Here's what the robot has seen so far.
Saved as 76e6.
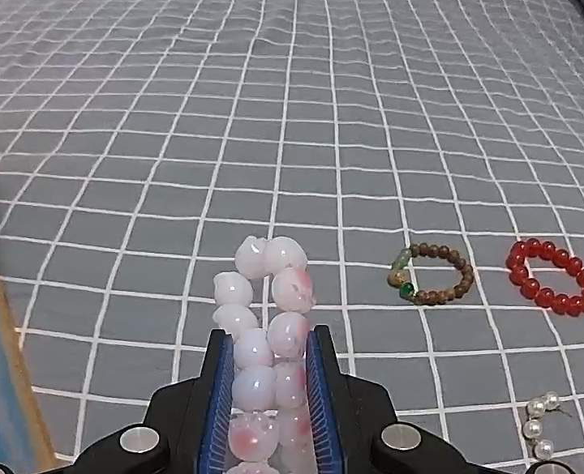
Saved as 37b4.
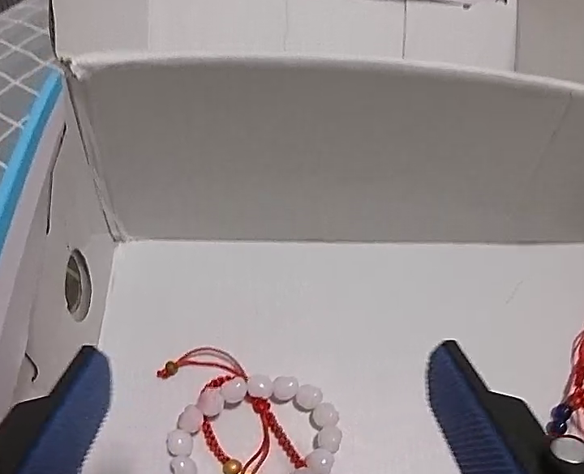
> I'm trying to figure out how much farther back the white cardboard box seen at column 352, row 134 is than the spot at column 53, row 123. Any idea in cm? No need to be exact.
5 cm
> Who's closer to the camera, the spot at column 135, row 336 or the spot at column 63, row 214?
the spot at column 63, row 214
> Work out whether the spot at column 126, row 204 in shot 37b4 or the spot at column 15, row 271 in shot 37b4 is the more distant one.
the spot at column 126, row 204 in shot 37b4
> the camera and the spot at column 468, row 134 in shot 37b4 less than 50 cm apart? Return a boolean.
true
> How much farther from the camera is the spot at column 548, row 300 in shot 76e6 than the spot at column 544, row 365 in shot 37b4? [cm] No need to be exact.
8 cm
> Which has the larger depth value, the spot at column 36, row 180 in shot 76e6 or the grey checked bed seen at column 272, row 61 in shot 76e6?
the grey checked bed seen at column 272, row 61 in shot 76e6
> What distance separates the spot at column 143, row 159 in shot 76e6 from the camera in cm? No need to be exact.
40 cm
